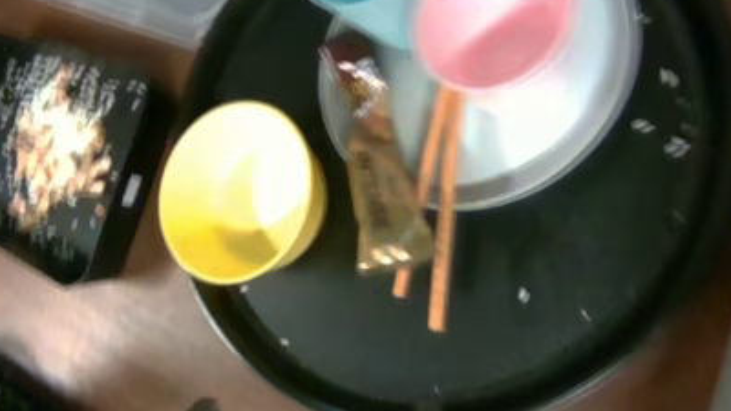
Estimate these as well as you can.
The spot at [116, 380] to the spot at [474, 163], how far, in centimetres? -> around 33.1 centimetres
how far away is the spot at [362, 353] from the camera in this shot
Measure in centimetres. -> around 37.9 centimetres
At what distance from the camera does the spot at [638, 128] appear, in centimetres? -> around 33.6 centimetres
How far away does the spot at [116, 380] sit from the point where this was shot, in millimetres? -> around 463 millimetres
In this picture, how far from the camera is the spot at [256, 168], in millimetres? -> around 429 millimetres
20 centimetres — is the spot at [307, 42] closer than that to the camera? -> no
